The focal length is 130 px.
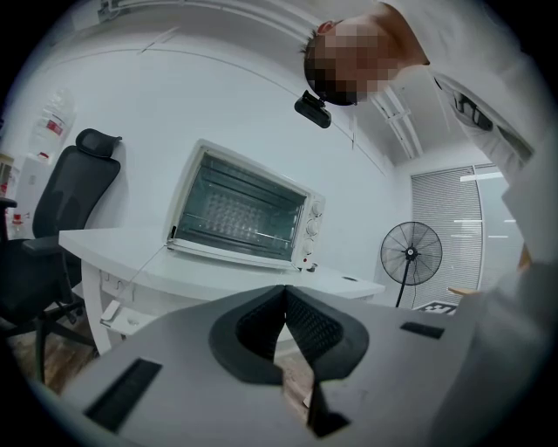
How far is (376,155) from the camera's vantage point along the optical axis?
152.8 centimetres

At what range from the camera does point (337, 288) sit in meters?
0.316

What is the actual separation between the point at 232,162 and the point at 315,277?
0.412 meters

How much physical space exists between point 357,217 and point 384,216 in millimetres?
744

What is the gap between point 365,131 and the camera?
4.778 ft

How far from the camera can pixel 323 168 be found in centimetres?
104.2

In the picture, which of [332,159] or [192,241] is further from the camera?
[332,159]

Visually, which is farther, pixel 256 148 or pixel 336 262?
pixel 336 262

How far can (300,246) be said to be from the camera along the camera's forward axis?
38.9cm

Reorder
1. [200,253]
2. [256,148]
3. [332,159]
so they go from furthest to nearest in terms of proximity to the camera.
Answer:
[332,159]
[256,148]
[200,253]

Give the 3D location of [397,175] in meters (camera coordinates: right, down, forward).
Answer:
(2.037, -0.815, 1.770)

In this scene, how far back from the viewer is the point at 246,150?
2.501ft

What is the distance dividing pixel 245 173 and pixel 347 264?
4.086 ft

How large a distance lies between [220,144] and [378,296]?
2.587 m

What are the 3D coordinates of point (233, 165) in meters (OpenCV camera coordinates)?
(-0.118, -0.144, 0.305)

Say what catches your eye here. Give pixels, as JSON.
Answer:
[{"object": "desk", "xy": [209, 271]}, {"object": "oven", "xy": [247, 212]}]

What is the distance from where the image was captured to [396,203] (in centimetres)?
170.1

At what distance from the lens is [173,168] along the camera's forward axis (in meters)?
0.581
